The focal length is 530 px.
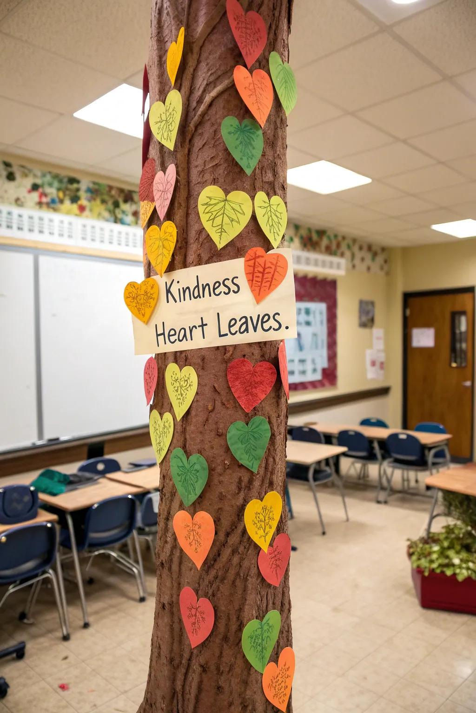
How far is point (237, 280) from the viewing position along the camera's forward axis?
96 centimetres

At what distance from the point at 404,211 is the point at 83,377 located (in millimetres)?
3623

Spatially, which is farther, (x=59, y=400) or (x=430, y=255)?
(x=430, y=255)

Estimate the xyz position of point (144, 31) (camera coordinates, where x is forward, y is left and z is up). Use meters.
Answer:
(2.31, 0.41, 1.42)

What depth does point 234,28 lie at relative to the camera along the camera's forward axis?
3.10ft

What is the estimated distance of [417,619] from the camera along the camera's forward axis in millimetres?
2957

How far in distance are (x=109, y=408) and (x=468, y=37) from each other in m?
3.45

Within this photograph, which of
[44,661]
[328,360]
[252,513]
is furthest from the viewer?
[328,360]

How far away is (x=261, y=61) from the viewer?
39.3 inches

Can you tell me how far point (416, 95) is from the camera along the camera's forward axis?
115 inches

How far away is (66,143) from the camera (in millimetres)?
3570

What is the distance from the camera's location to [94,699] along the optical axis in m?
2.30

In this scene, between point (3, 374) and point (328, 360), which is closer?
point (3, 374)

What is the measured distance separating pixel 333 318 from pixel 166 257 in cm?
580

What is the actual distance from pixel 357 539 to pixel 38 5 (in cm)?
393

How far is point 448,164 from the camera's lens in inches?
160

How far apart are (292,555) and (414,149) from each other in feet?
10.0

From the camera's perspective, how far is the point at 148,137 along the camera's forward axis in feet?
3.71

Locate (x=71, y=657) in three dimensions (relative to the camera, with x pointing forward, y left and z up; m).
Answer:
(2.62, 0.83, -1.50)

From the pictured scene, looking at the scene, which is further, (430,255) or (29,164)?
(430,255)

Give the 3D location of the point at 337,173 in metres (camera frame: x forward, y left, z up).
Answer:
(4.37, -0.83, 1.52)

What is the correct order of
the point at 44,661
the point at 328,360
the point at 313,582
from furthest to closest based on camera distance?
the point at 328,360 > the point at 313,582 > the point at 44,661

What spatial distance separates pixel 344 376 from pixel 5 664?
5123mm
